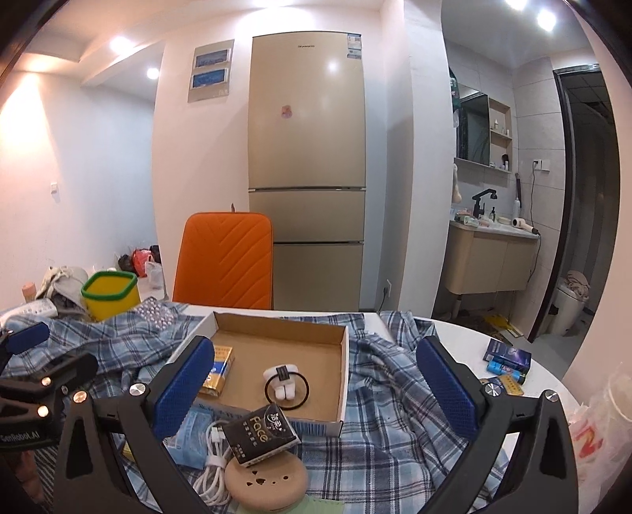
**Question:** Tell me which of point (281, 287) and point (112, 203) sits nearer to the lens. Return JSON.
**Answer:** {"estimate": "point (281, 287)"}

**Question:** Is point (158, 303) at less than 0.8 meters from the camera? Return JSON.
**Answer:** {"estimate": true}

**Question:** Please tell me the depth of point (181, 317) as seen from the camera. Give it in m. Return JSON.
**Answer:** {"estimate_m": 0.44}

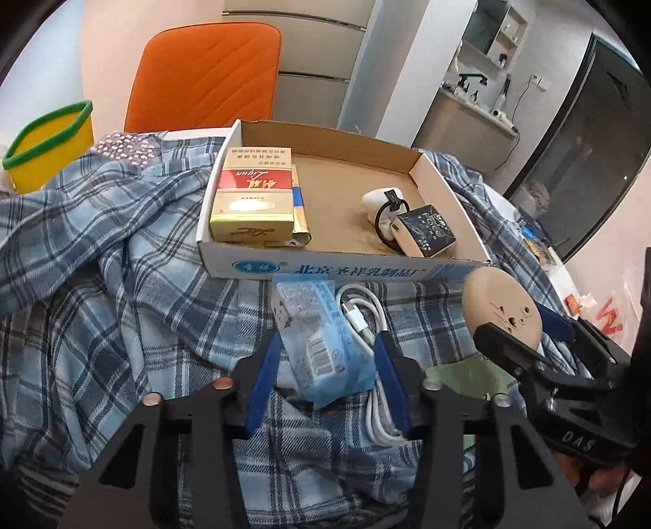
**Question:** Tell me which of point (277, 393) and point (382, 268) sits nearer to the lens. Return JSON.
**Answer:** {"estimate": "point (277, 393)"}

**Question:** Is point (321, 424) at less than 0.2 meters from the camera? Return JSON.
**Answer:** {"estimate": true}

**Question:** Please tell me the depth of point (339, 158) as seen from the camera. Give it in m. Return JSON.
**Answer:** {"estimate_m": 0.28}

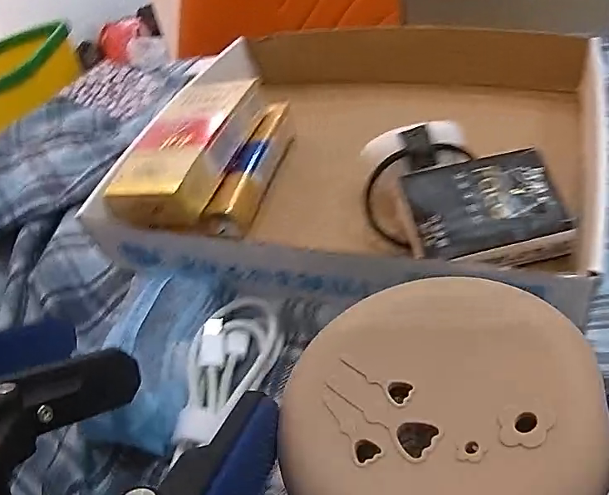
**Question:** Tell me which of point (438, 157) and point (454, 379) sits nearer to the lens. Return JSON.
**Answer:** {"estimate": "point (454, 379)"}

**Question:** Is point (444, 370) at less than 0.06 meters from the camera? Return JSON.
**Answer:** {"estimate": false}

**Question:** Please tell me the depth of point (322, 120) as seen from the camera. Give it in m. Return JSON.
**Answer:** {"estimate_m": 0.31}

